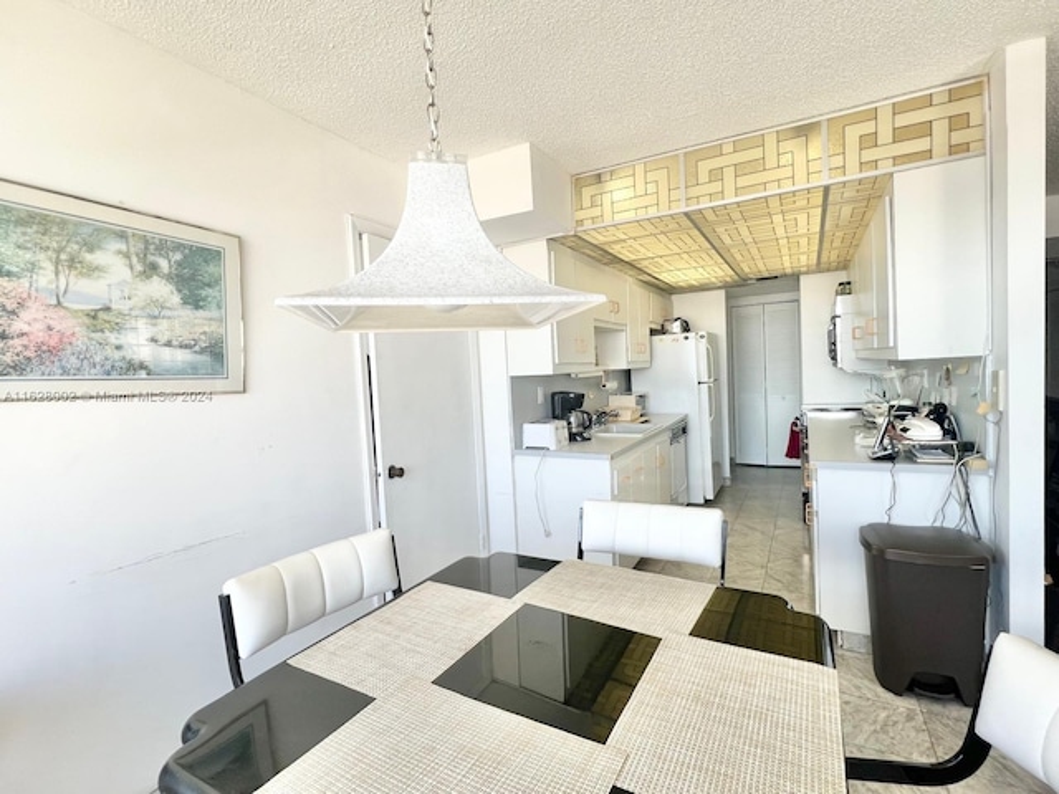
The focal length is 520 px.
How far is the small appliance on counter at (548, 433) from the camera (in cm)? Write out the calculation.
Endpoints: (522, 435), (568, 435)
True size ≈ 29.3 cm
Apparent size = 568 - 522 = 46 px
Distance = focal length × true size / apparent size = 520 × 29.3 / 46 = 331.2 cm
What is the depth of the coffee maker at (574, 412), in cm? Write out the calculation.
Endpoints: (571, 391), (571, 441)
True size ≈ 35.9 cm
Apparent size = 441 - 391 = 50 px
Distance = focal length × true size / apparent size = 520 × 35.9 / 50 = 373.4 cm
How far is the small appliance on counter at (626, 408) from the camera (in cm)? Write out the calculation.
Endpoints: (607, 407), (645, 407)
True size ≈ 34.2 cm
Apparent size = 645 - 607 = 38 px
Distance = focal length × true size / apparent size = 520 × 34.2 / 38 = 468.0 cm
